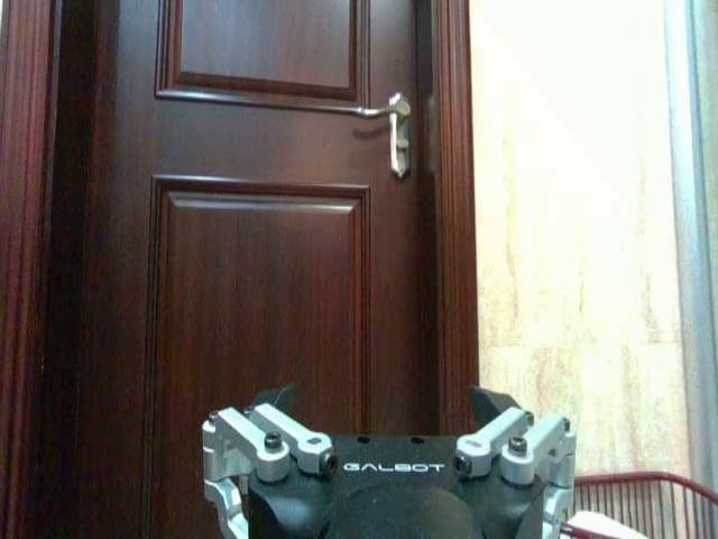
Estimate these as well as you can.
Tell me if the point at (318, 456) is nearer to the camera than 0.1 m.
no

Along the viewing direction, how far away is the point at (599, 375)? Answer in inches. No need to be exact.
about 30 in

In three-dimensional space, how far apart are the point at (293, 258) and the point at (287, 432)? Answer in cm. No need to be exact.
about 64 cm

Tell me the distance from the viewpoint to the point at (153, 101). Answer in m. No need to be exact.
about 0.75 m

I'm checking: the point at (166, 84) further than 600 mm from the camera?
yes

